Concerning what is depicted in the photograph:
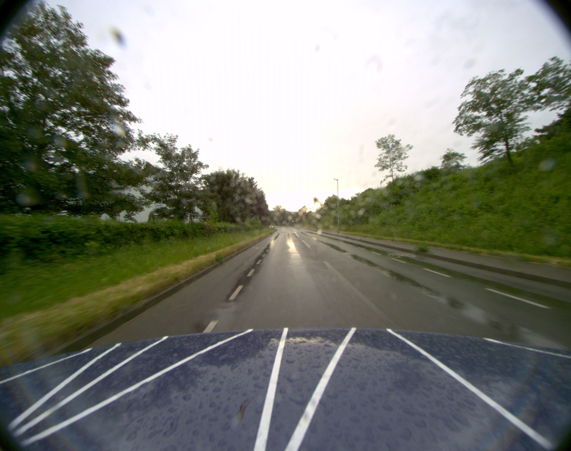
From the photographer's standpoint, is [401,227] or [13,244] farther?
[401,227]

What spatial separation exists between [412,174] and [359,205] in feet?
26.2

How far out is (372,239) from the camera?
665 inches

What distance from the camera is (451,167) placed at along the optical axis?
77.6ft

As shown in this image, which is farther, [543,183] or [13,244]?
[543,183]

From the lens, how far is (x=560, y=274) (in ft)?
18.0

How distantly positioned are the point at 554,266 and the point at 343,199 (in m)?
66.3

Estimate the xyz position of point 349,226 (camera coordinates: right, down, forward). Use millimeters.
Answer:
(9279, -145, 29817)

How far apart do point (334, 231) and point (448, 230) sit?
19601 mm

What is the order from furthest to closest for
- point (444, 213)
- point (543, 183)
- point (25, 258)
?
1. point (444, 213)
2. point (543, 183)
3. point (25, 258)

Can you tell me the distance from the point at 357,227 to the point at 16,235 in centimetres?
2669

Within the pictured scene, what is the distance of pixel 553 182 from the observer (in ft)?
31.2

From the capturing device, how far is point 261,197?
5567 cm

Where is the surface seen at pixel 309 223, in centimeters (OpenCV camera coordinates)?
(924, -164, 7977)

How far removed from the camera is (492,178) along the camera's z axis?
1496 cm

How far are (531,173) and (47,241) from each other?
22.7 metres

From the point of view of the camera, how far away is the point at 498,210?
10.6 m

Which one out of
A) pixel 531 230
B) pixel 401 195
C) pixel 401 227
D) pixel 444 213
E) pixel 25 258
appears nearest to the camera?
pixel 25 258

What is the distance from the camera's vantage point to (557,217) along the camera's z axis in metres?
7.60

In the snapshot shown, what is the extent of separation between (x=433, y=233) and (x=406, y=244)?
1.73 meters

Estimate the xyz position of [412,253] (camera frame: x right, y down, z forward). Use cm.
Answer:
(590, 121, 941)

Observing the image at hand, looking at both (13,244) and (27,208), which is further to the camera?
(27,208)

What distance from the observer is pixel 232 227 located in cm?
2616
